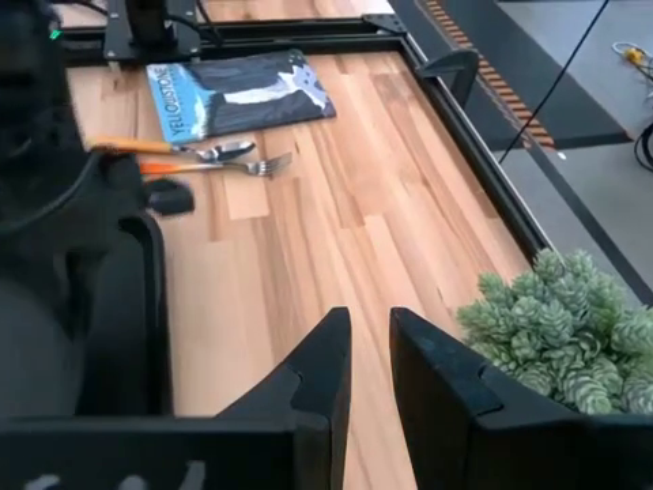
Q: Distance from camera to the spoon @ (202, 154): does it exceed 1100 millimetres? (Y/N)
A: N
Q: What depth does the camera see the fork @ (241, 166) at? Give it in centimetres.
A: 51 centimetres
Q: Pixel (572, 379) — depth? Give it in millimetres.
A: 256 millimetres
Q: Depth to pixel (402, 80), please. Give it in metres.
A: 0.66 metres
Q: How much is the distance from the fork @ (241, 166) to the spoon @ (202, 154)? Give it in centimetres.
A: 5 centimetres
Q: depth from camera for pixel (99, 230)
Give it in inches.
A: 10 inches
